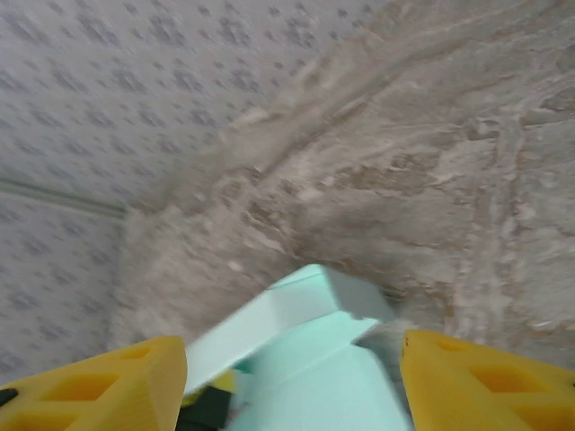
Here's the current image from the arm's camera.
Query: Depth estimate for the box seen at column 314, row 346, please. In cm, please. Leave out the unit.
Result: 34.8
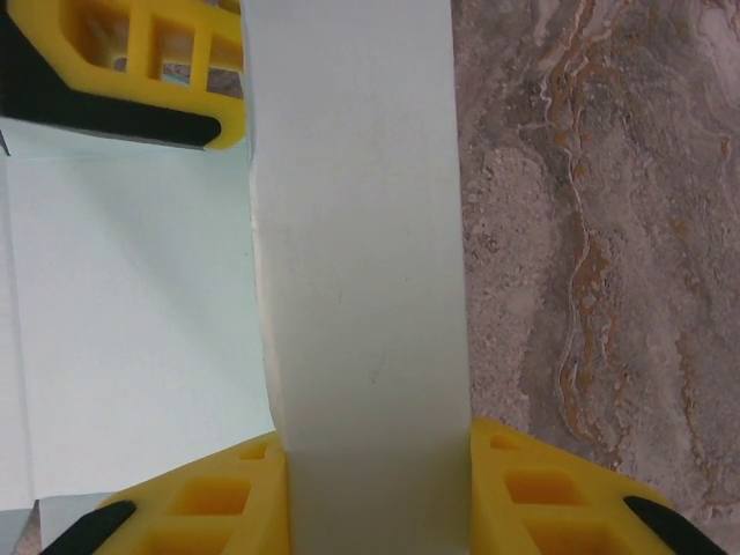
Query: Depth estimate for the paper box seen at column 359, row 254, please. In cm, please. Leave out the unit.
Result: 8.0
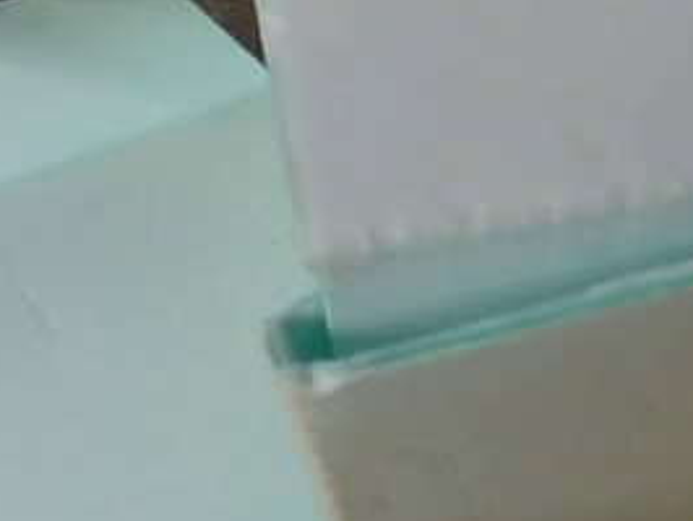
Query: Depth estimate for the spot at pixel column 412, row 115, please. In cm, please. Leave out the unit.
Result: 6.1
